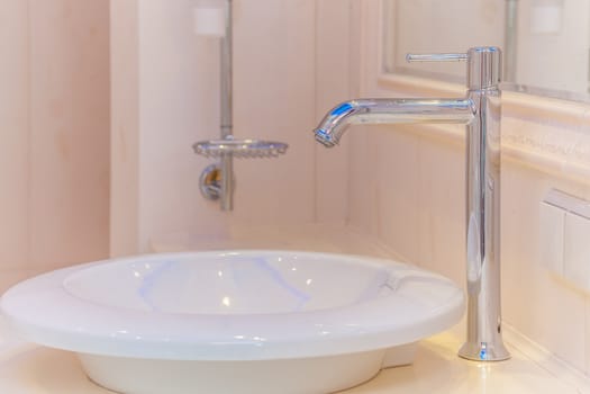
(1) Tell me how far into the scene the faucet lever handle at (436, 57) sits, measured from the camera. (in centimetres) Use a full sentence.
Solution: The camera sees the faucet lever handle at (436, 57) at a depth of 169.2 cm.
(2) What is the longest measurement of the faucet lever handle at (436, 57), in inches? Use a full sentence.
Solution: The physical length of the faucet lever handle at (436, 57) comes to roughly 2.5 in.
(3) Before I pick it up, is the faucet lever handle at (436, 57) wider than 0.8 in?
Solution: No
